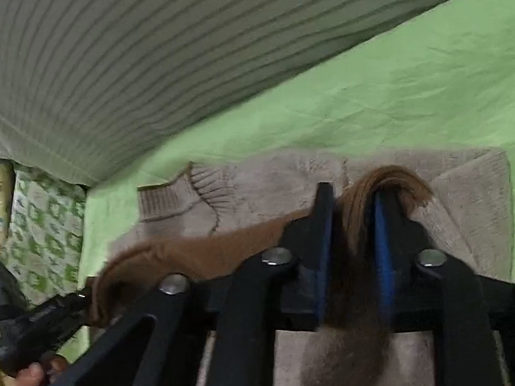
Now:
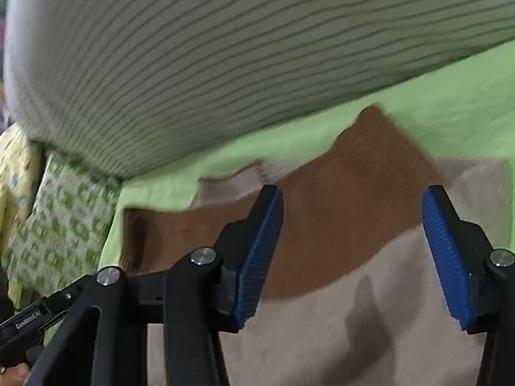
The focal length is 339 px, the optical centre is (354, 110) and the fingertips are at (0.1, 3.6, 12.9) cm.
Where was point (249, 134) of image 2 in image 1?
[185, 130]
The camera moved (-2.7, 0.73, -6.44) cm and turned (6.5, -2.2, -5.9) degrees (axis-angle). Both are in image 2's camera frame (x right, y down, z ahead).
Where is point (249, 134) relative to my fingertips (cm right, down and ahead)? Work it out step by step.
Match in image 1: (185, 130)
Lens distortion: too large to triangulate
Depth by eye ≈ 31.2 cm
Right of the camera ≈ -10.0 cm
Down from the camera ≈ 2.3 cm
Offset = (right, down, depth) − fingertips = (-10.0, 2.3, 31.2) − (0.1, 3.6, 12.9) = (-10.1, -1.3, 18.3) cm
Between the fingers? no
